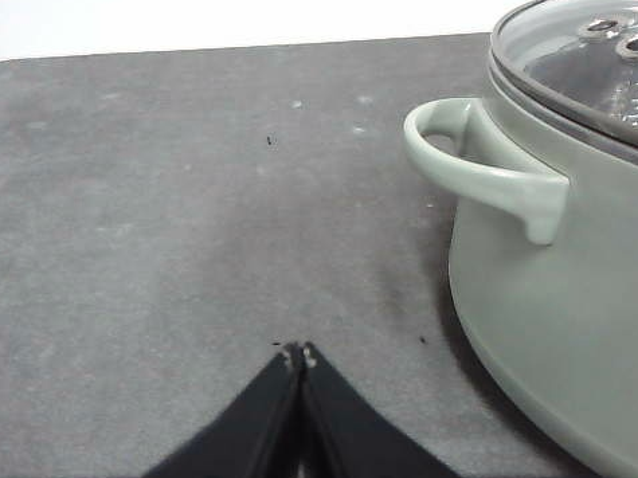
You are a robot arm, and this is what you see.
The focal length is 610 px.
Where along the depth axis is the point at column 231, row 431, counting from the camera?
Answer:
3.6 in
Estimate depth: the point at column 156, row 442.
Answer:
10.1 in
Camera distance of the point at column 140, row 91?
Answer:
24.3 in
Work out how far the point at column 46, row 36 is from the camera's viewpoint.
Answer:
28.3 in
Please report the distance between the lens and the point at column 259, row 455.
Answer:
3.3 in
Is it more than 10 in from the camera to the point at column 568, row 185? True or false?
Answer:
false
Depth to the point at column 545, row 289, please.
Answer:
8.1 in
